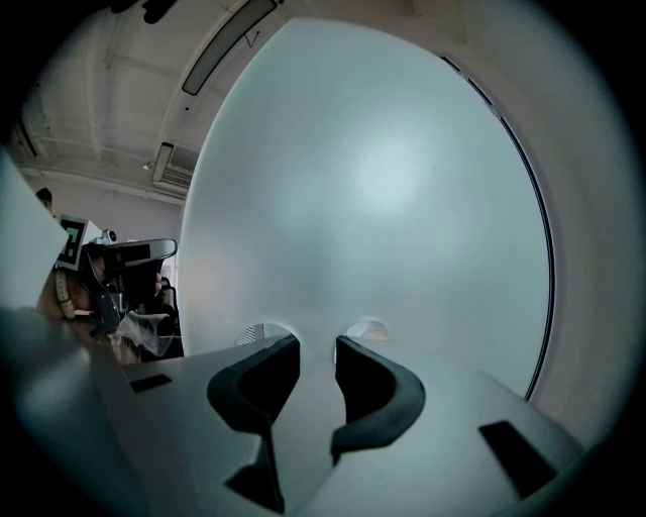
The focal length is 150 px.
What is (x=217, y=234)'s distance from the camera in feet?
0.398
